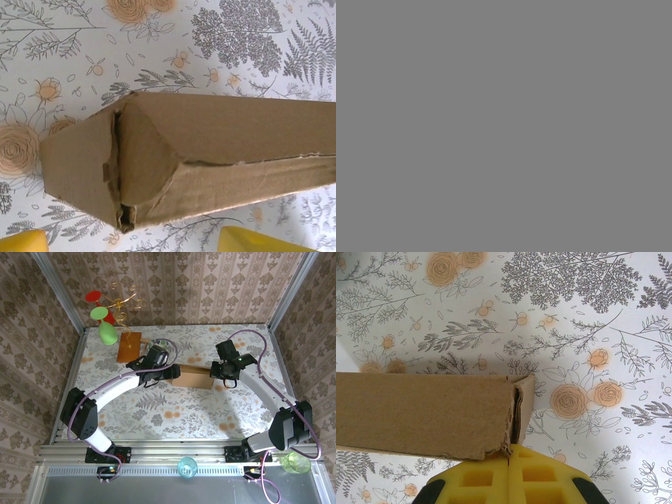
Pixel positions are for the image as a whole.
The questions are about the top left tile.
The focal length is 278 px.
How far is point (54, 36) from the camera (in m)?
0.232
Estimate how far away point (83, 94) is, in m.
0.238
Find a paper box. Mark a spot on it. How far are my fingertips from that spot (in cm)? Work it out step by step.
Where the fingertips would meet: pixel (134, 242), depth ≈ 9.4 cm
Paper box: pixel (218, 147), depth ≈ 7.6 cm
Forward = object depth - fingertip depth = 7.6 - 9.4 = -1.8 cm
Right of the fingertips ≈ 2.3 cm
Down from the fingertips ≈ -3.2 cm
Total distance = √(forward² + right² + down²) = √((-1.8)² + 2.3² + (-3.2)²) = 4.3 cm
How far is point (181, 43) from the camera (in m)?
0.289
